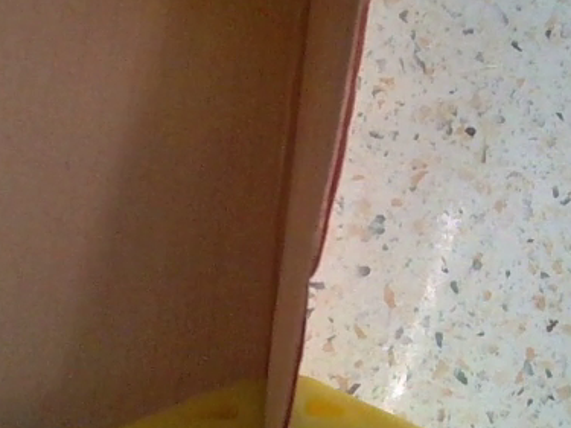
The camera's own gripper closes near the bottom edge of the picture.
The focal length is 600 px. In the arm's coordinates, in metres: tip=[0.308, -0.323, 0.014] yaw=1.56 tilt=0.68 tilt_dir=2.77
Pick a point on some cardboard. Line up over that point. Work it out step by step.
Cardboard: at (58, 137)
Going straight down, the gripper lands at: (261, 406)
Offset right in the picture ≈ -0.033 m
Offset up in the picture ≈ 0.042 m
Picture right, in the arm's axes = (cos(yaw), sin(yaw)) = (cos(1.56), sin(1.56)) = (0.011, 1.000)
Picture up, in the arm's axes = (-sin(yaw), cos(yaw)) = (-1.000, 0.011)
Move = offset right · picture right + offset up · picture up = -0.033 · (0.011, 1.000) + 0.042 · (-1.000, 0.011) = (-0.042, -0.033) m
New position = tip + move = (0.308, -0.323) + (-0.042, -0.033) = (0.266, -0.356) m
Length of the move = √((-0.042)² + (-0.033)²) = 0.053 m
Already lined up (within 0.02 m)? 0.053 ≥ 0.02, so no
